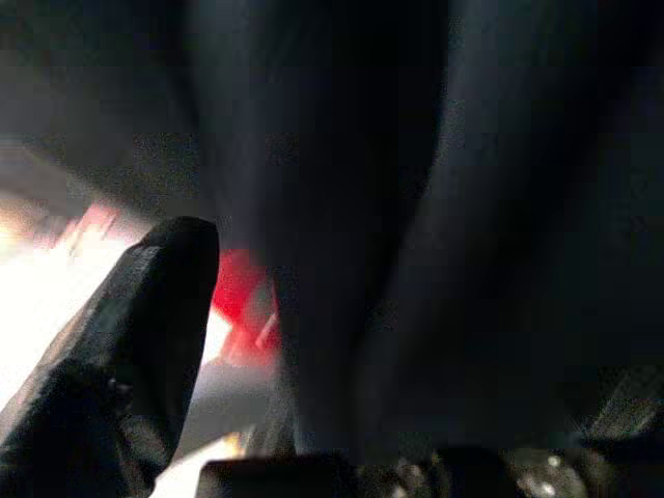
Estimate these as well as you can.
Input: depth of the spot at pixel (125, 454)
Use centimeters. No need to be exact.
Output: 6 centimeters.
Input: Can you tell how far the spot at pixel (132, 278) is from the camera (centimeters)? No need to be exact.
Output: 7 centimeters.
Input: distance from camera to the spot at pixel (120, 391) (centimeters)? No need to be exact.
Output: 6 centimeters.
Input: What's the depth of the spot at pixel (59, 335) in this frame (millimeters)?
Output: 60 millimeters.
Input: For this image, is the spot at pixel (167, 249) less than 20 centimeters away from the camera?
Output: Yep.
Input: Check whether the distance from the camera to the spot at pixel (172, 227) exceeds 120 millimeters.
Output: Nope.
